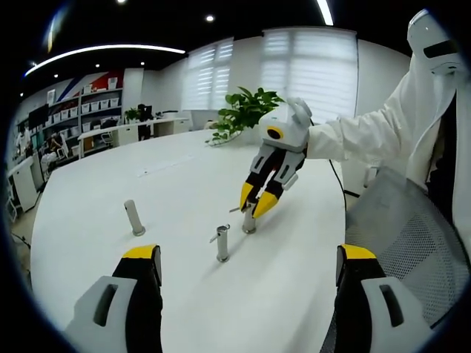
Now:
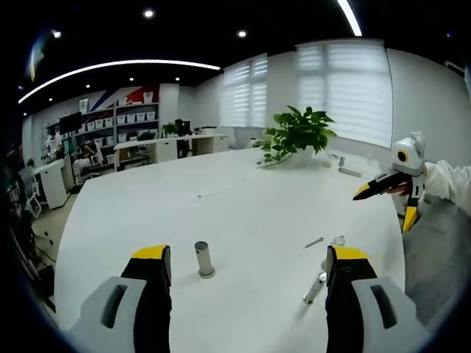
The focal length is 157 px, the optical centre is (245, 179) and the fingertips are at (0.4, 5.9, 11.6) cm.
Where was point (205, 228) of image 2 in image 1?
[145, 198]
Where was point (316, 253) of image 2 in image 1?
[238, 217]
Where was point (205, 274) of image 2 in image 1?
[137, 232]
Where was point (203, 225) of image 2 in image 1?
[144, 197]
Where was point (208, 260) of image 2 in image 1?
[137, 217]
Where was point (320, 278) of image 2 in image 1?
[218, 231]
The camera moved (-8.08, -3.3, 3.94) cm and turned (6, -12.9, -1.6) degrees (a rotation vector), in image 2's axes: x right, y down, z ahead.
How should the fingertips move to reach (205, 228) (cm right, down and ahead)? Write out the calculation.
Same point in image 1: (145, 198)
Lens distortion: too large to triangulate
Estimated depth: about 32.8 cm
Right of the camera: about -8.8 cm
Down from the camera: about 10.9 cm
Offset = (right, down, depth) - fingertips = (-8.8, 10.9, 32.8) - (0.4, 5.9, 11.6) = (-9.2, 5.0, 21.2) cm
Between the fingers? no
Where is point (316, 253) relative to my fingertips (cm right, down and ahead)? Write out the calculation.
Same point in image 1: (238, 217)
Lens distortion: too large to triangulate
Estimated depth: about 25.5 cm
Right of the camera: about 13.5 cm
Down from the camera: about 14.2 cm
Offset = (right, down, depth) - fingertips = (13.5, 14.2, 25.5) - (0.4, 5.9, 11.6) = (13.1, 8.3, 13.9) cm
Between the fingers? no
